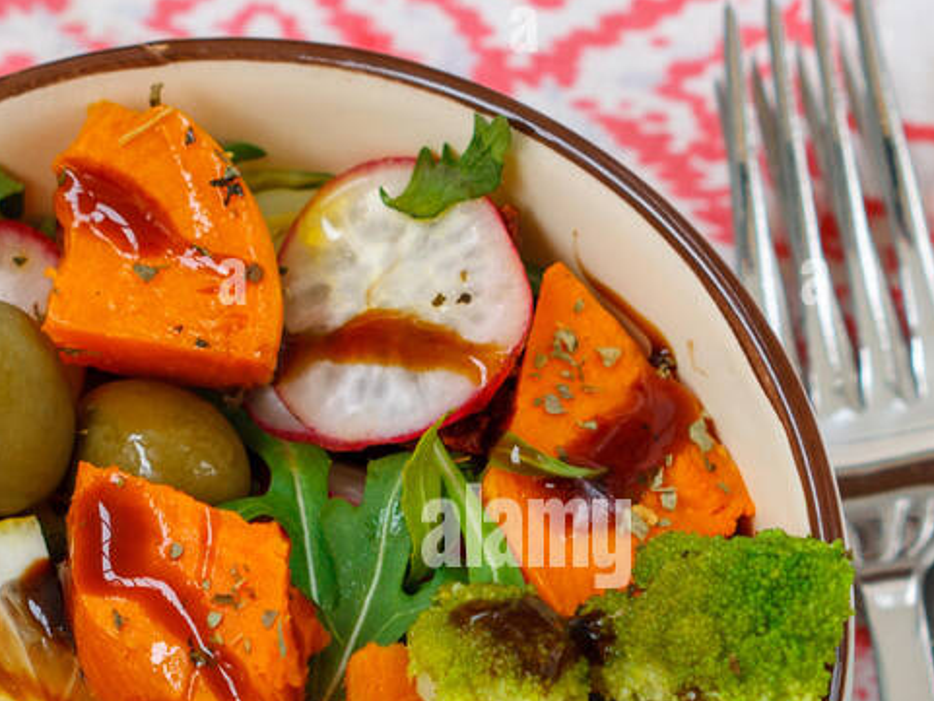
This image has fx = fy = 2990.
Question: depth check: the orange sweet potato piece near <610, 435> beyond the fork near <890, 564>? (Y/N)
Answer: N

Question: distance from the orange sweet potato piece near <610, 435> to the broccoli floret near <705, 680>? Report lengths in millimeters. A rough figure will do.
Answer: roughly 44 mm

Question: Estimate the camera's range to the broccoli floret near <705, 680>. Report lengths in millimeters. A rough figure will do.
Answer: roughly 314 mm

